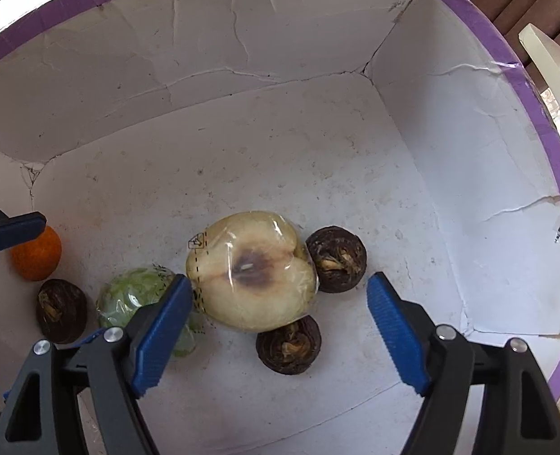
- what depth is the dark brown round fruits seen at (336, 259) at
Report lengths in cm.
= 14.8
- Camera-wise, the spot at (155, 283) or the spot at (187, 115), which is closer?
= spot at (155, 283)
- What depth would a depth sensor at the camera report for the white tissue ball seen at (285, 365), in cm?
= Not in frame
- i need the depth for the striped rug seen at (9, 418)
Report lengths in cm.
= No striped rug visible
